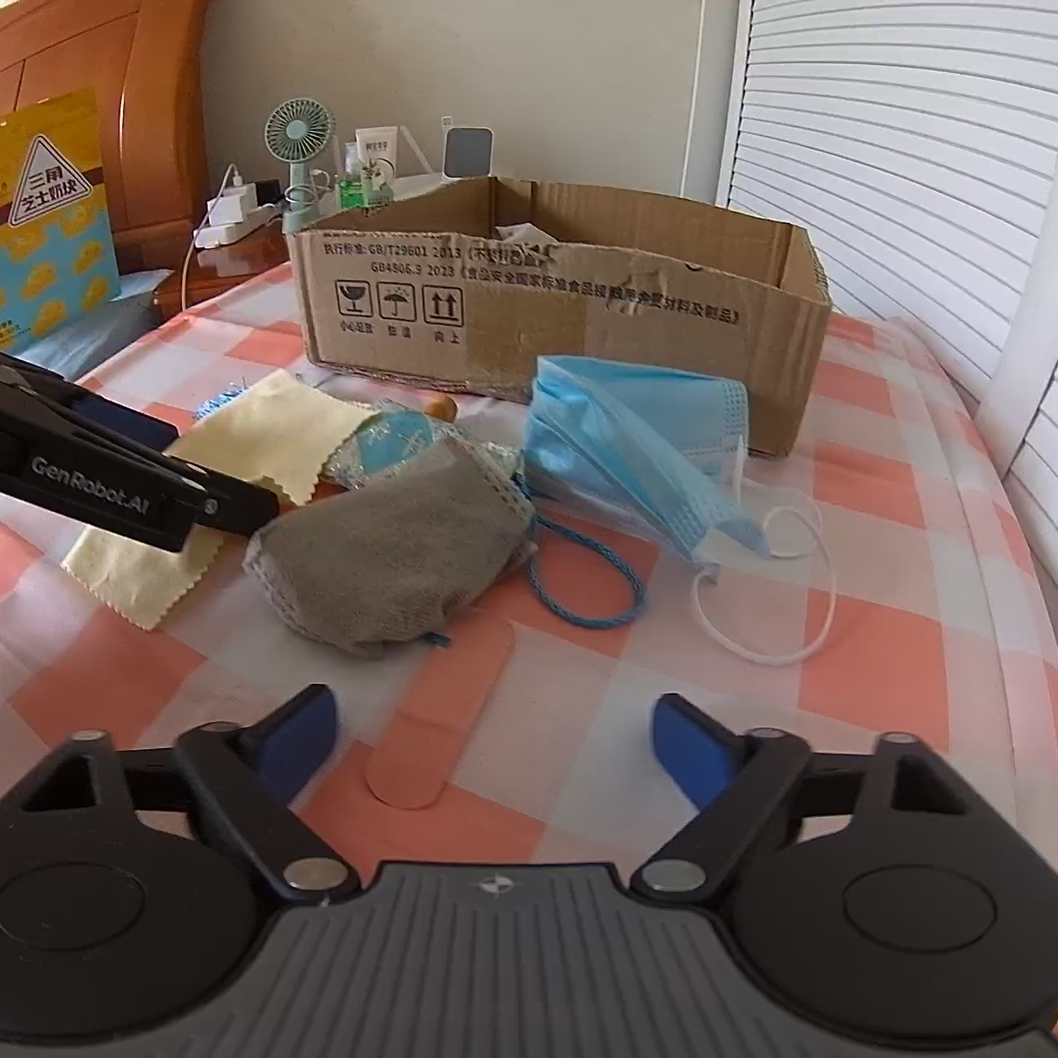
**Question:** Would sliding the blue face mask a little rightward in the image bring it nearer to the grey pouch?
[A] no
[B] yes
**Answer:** A

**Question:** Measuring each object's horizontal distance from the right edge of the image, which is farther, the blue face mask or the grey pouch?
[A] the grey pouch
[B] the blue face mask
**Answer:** A

